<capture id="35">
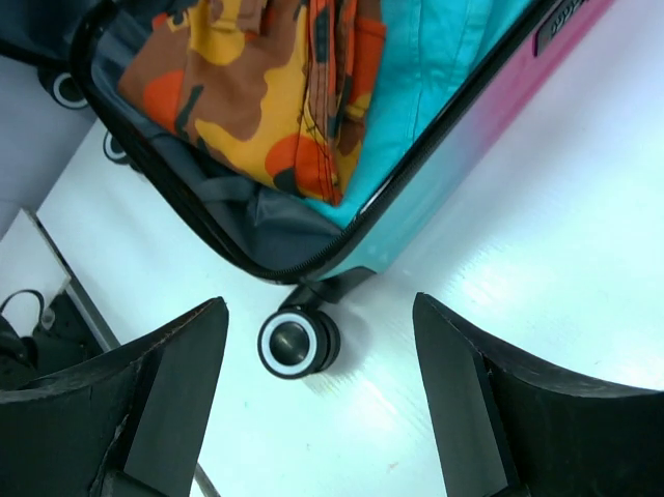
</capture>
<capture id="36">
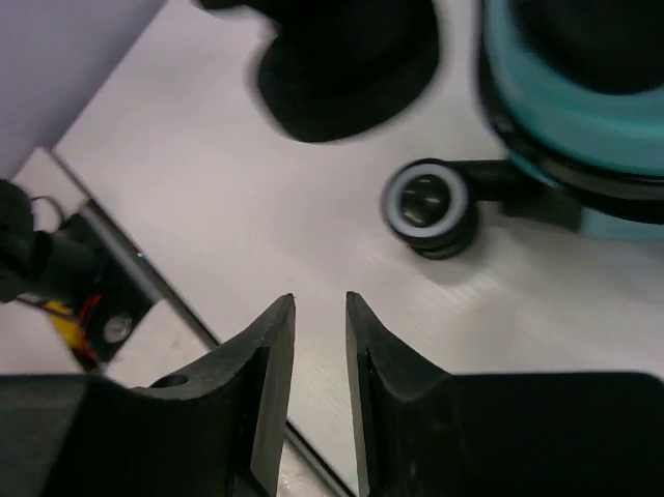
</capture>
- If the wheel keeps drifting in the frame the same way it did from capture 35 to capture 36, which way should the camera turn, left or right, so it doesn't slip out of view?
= right
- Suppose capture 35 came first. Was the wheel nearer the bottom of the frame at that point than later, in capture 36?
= yes
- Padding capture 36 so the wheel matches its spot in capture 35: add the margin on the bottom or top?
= top
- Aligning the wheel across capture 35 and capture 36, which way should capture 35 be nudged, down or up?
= up
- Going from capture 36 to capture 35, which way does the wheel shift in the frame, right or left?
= left
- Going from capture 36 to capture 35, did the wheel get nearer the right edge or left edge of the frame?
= left edge
